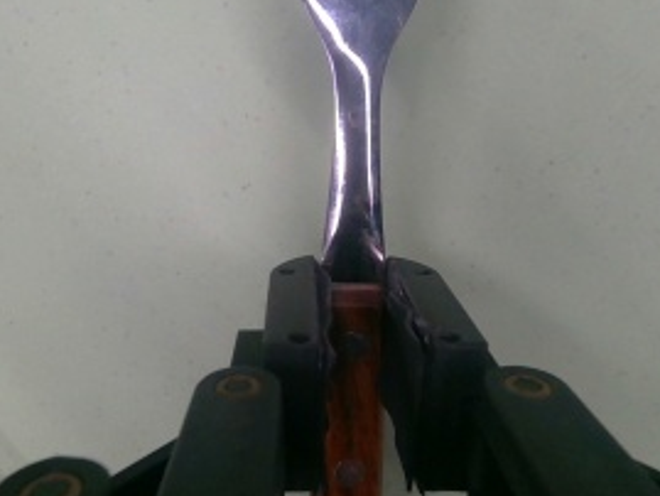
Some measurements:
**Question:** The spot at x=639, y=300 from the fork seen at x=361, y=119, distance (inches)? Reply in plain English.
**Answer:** Roughly 3.0 inches.

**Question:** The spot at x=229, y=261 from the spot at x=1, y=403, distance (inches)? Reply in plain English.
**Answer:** Roughly 2.8 inches.

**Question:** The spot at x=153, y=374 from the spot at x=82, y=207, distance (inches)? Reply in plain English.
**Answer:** Roughly 1.7 inches.

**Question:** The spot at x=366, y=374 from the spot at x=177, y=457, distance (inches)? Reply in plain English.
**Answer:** Roughly 1.6 inches.

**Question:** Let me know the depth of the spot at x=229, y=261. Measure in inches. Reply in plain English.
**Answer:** Approximately 4.9 inches.

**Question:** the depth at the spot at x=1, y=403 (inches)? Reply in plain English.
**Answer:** About 5.2 inches from the camera.

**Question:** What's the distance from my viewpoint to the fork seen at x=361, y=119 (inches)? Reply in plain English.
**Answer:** I'd say 3.6 inches.

